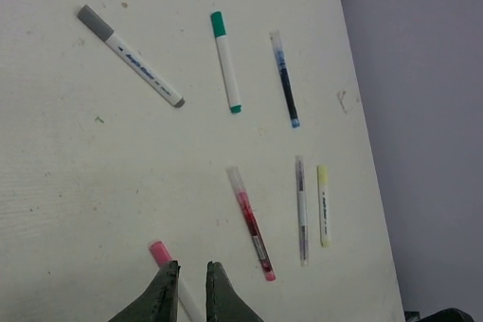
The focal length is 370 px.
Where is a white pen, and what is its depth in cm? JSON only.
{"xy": [101, 28], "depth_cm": 32.1}
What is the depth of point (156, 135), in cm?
35.7
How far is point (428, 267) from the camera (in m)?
0.73
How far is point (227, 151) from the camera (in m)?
0.43
